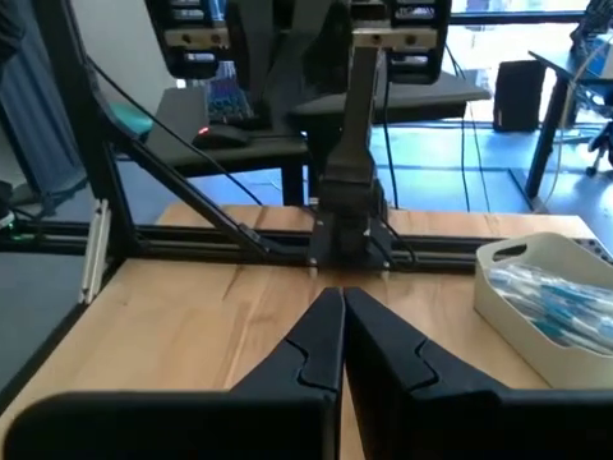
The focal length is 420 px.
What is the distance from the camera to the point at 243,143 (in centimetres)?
93.0

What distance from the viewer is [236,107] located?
40.57 inches

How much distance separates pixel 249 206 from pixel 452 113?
51.3cm

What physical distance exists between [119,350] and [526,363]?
1.584 feet

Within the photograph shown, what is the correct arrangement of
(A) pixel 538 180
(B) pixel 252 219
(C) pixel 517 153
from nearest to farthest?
(B) pixel 252 219, (A) pixel 538 180, (C) pixel 517 153

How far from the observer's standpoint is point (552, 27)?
10.378 feet

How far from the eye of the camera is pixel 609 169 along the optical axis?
2895mm

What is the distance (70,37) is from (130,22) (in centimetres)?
313.6

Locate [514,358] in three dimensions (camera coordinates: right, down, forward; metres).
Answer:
(0.243, 0.150, 0.479)

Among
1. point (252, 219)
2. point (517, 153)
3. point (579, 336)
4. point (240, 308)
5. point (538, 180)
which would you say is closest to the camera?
point (579, 336)

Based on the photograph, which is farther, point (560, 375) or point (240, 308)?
point (240, 308)

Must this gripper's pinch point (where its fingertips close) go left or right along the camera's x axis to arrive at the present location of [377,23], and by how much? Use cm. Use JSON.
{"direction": "right", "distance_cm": 3.3}

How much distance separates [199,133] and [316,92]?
0.71 meters

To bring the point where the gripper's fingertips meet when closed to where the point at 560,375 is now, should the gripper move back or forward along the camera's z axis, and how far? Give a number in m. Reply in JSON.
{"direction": "forward", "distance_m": 0.323}

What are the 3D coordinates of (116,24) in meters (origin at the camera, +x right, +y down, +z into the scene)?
(-1.451, -1.567, 3.140)

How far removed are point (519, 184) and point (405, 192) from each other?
30.17 inches

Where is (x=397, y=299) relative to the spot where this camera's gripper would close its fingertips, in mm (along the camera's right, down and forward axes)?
(115, 77, 458)

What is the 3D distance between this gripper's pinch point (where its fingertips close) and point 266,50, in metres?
0.16

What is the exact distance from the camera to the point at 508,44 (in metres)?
3.25

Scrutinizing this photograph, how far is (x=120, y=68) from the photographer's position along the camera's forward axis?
3294 millimetres

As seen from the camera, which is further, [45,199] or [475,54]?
[475,54]

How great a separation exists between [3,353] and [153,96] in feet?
7.99

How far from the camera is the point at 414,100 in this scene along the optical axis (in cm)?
90.3

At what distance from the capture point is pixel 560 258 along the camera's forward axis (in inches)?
21.37

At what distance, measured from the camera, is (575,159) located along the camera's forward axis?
304.1 cm

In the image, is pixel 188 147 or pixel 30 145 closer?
pixel 188 147

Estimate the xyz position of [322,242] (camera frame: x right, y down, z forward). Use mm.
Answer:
(25, 19, 639)
